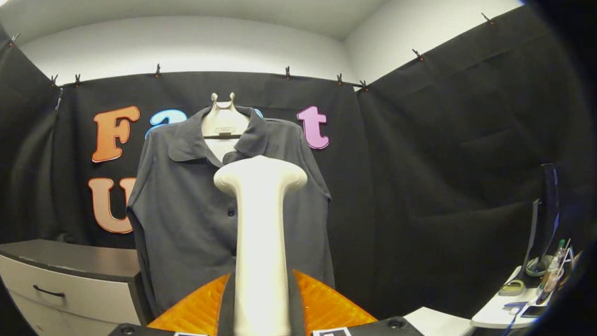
**What distance is the dark grey short-sleeved collared shirt at (183,217) from the camera at? Report lengths in centimetres. Digits only.**
43.5

**Which is at less depth: the black cloth wall at (439,196) or the cream-white plastic garment steamer at (261,246)?**
cream-white plastic garment steamer

**what is distance of point (290,71) to the camera
Report lengths in centimetres. Digits only.**
163.3

